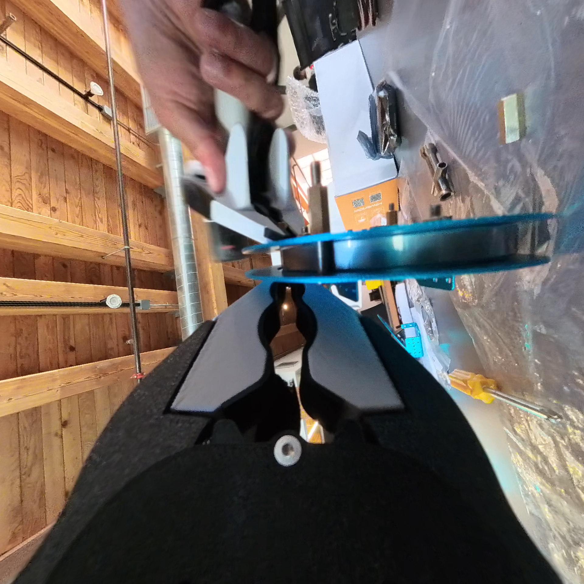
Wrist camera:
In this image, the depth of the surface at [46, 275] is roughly 83.9 in.
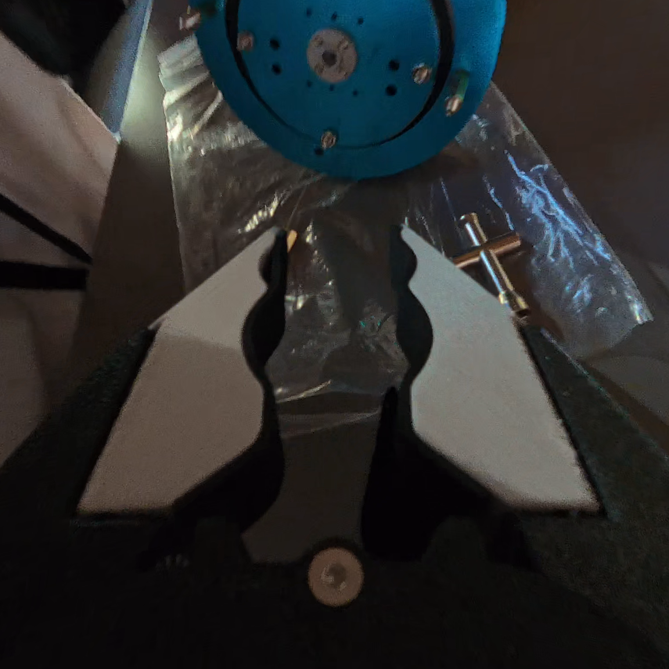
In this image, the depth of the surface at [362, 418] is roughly 7.0 in.
